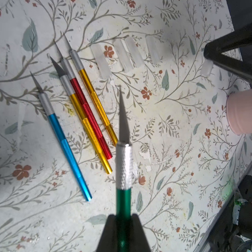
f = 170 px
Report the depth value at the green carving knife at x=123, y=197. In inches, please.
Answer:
3.1 inches
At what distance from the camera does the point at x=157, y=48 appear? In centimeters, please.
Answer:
27.0 centimeters
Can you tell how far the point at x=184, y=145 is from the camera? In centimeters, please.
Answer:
28.3 centimeters
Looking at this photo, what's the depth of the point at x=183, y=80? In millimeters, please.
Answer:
302 millimeters
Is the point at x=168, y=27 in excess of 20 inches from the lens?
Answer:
Nope
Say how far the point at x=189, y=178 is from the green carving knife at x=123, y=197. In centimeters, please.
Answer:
23.7 centimeters
